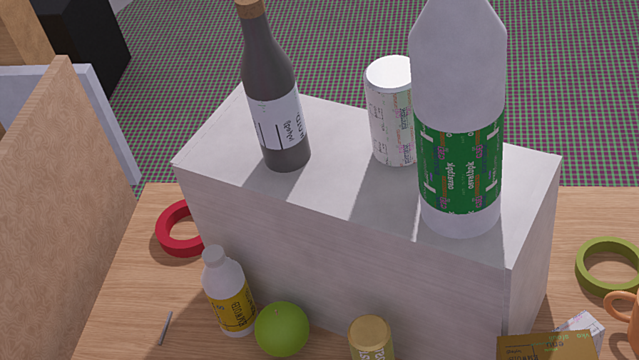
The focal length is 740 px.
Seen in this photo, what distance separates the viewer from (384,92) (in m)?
0.803

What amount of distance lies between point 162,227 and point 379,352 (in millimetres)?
488

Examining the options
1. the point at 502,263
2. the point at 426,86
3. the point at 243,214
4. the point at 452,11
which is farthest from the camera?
the point at 243,214

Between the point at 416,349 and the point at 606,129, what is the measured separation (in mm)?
1800

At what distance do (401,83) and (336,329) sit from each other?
1.328ft

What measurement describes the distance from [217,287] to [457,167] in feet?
1.368

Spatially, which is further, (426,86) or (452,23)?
(426,86)

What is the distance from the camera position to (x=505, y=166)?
86.2cm

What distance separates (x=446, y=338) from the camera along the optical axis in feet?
3.000

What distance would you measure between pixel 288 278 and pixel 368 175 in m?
0.214

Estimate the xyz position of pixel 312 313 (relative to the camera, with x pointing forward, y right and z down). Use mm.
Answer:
(1048, -11, 189)

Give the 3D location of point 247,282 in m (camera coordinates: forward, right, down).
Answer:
(1.081, -0.105, 0.150)

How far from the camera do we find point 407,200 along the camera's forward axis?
0.848m

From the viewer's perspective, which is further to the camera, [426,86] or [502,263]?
[502,263]

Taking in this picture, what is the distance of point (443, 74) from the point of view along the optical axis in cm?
64.4

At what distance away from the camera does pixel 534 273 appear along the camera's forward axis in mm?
906

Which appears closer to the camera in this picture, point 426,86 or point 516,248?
point 426,86

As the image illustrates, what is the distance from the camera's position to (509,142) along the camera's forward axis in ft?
8.314

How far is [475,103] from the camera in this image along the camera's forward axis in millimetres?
664

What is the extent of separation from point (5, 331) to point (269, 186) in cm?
43.4

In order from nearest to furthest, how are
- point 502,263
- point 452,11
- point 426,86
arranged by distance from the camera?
point 452,11 → point 426,86 → point 502,263

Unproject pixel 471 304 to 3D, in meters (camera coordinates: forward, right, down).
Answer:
(0.834, 0.172, 0.141)

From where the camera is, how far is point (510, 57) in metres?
2.854
